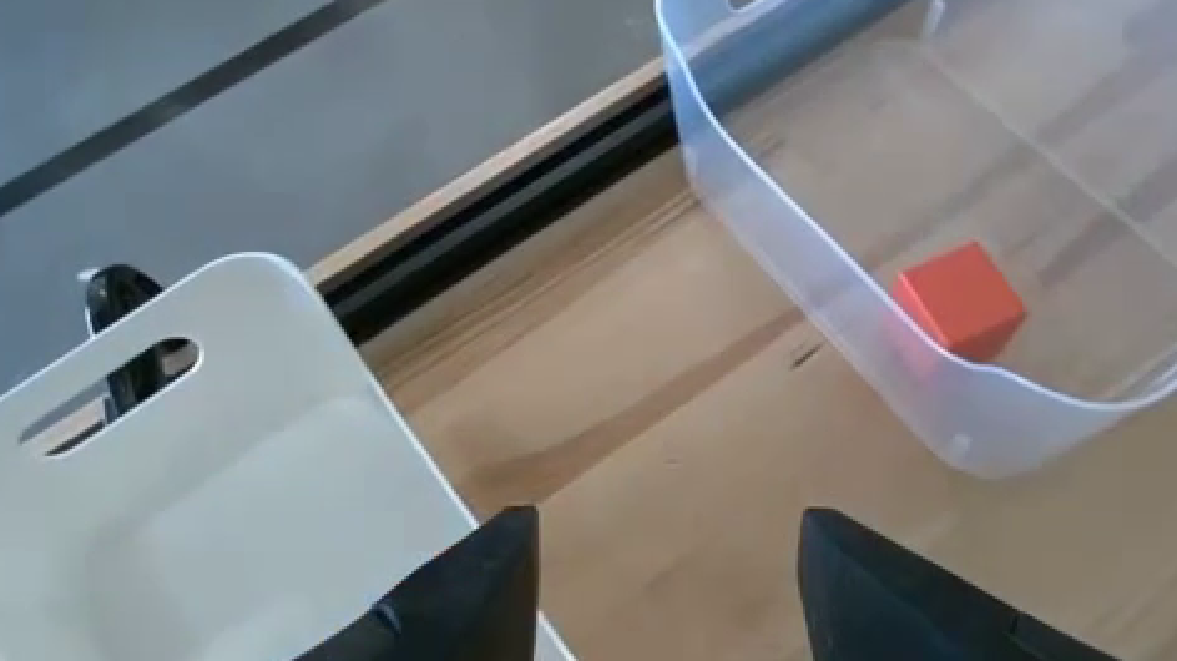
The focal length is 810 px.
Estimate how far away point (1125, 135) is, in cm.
31.8
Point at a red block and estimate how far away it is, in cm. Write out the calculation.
Pixel: (956, 293)
Edges: (928, 261), (1005, 346)
Span in the image = √((1005 − 928)² + (346 − 261)²) = 115 px
Actual span ≈ 3.7 cm
Distance = focal length × actual span / span in the image = 810 × 3.7 / 115 = 26.1 cm
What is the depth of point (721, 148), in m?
0.27
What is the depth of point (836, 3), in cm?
32.3
